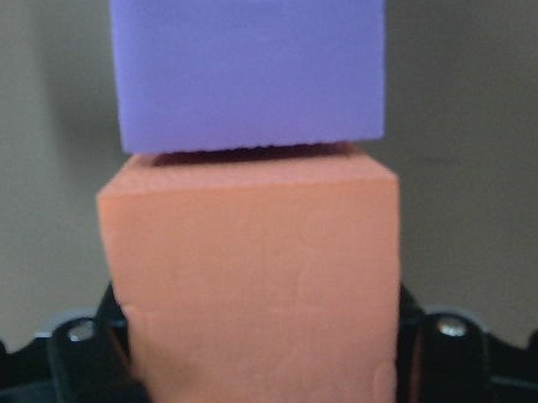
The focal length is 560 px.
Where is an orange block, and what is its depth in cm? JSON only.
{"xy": [255, 289], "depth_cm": 11.2}
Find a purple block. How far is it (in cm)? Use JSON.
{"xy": [249, 5], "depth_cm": 10.6}
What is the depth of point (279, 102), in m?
0.109
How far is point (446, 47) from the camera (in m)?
0.178
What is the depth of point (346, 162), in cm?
11.7
